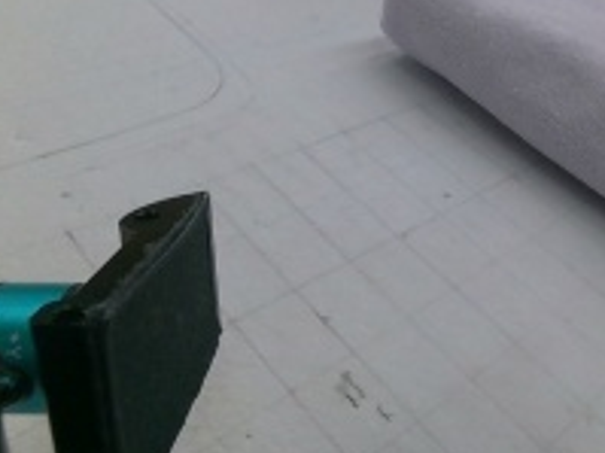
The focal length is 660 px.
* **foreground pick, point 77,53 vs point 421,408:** point 421,408
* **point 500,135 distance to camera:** 24.7 cm
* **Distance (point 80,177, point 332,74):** 10.8 cm
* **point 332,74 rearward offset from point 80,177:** 6.2 cm
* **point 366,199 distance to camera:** 20.9 cm
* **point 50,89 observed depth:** 22.5 cm
